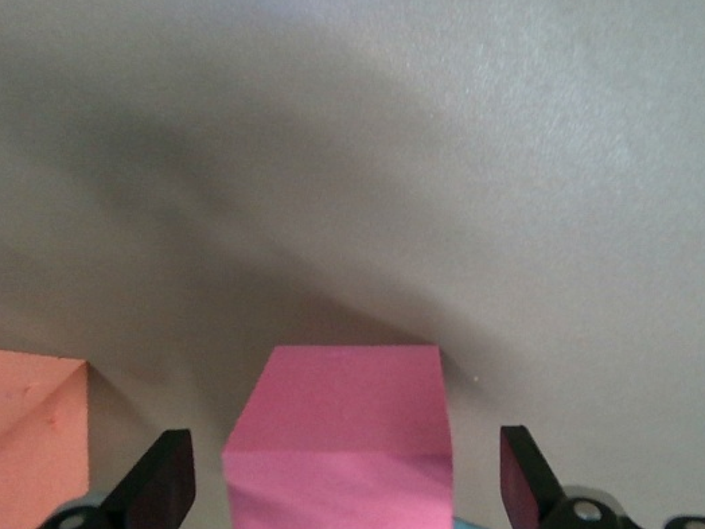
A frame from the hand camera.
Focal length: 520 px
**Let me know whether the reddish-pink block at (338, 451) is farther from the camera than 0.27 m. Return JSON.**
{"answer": false}

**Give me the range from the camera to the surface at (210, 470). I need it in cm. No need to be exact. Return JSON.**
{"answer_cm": 20}

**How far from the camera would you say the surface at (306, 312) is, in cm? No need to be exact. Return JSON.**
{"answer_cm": 18}

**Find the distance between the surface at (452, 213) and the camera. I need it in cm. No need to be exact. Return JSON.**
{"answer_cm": 17}

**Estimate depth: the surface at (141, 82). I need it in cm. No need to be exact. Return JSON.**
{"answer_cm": 16}

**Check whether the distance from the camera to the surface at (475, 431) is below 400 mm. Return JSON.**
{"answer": true}

